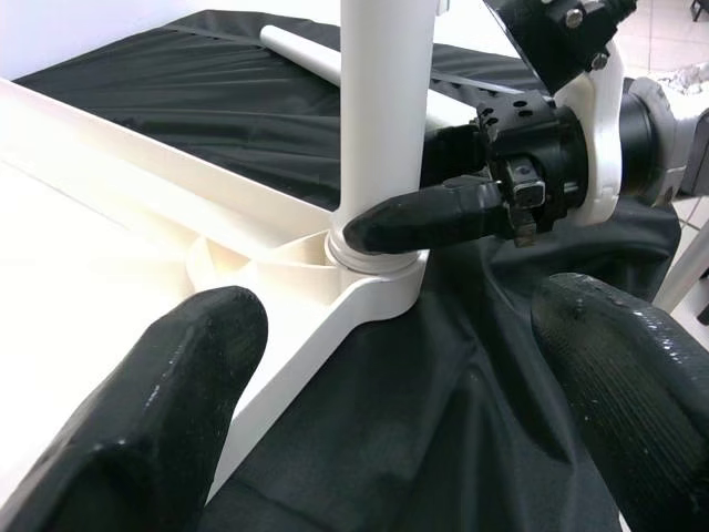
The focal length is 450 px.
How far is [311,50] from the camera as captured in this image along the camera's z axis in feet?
1.424

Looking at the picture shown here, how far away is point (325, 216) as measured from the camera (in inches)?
9.52

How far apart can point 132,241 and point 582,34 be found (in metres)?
0.252

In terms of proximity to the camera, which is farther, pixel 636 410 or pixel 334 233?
pixel 334 233

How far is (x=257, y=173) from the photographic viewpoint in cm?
32.1

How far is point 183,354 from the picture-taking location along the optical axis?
67 millimetres

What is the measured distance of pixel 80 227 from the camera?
0.277 meters

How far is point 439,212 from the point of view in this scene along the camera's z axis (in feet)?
0.600

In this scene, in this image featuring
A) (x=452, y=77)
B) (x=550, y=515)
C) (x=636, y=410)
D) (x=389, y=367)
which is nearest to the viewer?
(x=636, y=410)

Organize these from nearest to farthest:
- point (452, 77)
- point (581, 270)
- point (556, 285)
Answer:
point (556, 285), point (581, 270), point (452, 77)

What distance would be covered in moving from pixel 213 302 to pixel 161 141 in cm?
30.8

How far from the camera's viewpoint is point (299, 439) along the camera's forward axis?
18.2cm

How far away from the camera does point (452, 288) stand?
0.238 metres

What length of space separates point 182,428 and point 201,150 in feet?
1.009

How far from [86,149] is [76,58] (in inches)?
9.37

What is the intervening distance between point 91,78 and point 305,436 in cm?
43.6

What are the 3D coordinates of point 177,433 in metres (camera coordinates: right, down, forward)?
(-0.025, 0.024, 0.062)

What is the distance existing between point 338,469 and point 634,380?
132 millimetres

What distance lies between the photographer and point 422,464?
17.2cm

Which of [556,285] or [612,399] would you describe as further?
[556,285]

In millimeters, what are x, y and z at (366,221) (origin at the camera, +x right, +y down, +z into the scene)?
(5, -20, 196)

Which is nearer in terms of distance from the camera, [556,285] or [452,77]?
[556,285]

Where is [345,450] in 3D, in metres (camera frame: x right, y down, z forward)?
(-0.004, 0.074, 0.176)
